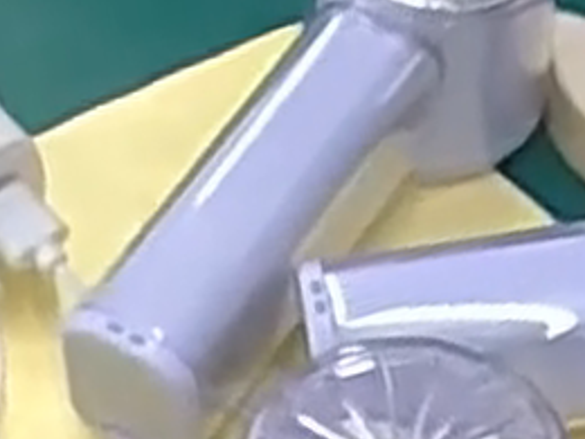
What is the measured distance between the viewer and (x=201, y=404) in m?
0.336

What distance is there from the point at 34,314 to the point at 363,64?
90 mm

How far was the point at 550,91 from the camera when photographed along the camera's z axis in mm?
416

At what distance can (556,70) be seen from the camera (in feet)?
1.345

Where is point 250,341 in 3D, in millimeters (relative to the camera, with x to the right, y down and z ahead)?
(-8, 24, 347)

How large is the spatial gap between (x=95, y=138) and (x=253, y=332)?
0.097m

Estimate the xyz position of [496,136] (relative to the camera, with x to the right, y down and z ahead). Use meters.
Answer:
(0.048, -0.019, 0.410)

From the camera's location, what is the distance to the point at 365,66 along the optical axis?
14.80 inches

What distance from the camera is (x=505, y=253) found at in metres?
0.344

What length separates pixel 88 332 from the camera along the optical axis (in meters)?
0.331

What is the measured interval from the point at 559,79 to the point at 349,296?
0.100 m

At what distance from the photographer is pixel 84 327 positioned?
1.085ft

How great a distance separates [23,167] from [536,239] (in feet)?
0.363

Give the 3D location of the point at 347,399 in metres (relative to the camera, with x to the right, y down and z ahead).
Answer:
(0.009, 0.031, 0.302)

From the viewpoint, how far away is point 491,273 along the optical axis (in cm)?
34.4

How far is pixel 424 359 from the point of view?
0.992 feet
